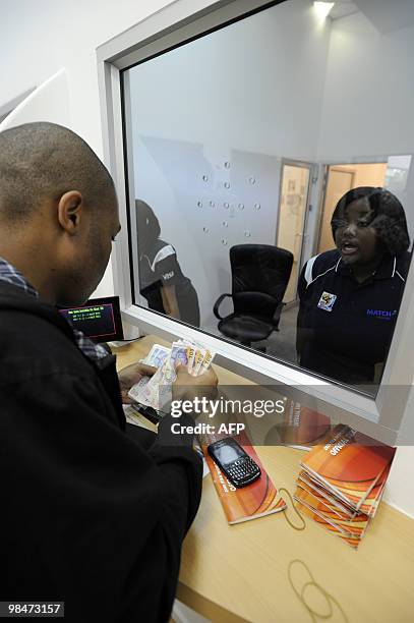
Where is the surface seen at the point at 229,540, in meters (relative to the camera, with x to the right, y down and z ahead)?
(0.05, 0.48, 0.65)

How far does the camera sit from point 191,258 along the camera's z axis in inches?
99.5

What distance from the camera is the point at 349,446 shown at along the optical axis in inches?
30.4

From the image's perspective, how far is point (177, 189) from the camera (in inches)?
91.0

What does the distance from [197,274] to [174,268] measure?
0.83 meters

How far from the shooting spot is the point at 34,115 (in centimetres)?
124

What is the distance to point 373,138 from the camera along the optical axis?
7.67 feet

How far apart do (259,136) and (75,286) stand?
101 inches

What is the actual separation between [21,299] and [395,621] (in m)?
0.79

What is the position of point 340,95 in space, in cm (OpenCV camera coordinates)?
(106, -172, 248)

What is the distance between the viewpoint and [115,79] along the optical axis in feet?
3.93

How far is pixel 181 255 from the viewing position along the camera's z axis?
7.79 ft

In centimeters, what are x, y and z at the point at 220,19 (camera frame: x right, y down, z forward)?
(4, -84, 90)

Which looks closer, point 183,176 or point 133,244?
point 133,244

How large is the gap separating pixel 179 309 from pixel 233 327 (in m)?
0.65

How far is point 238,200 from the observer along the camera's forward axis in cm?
253

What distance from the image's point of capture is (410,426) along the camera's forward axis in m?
0.69

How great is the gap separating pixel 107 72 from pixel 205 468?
1408 mm

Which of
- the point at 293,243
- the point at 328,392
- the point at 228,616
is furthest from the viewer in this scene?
the point at 293,243

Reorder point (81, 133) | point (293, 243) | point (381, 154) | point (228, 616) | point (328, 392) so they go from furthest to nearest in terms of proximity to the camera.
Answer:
1. point (293, 243)
2. point (381, 154)
3. point (81, 133)
4. point (328, 392)
5. point (228, 616)

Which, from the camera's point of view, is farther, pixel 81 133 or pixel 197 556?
pixel 81 133

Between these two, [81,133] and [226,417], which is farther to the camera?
[81,133]

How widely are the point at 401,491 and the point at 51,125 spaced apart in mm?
1099
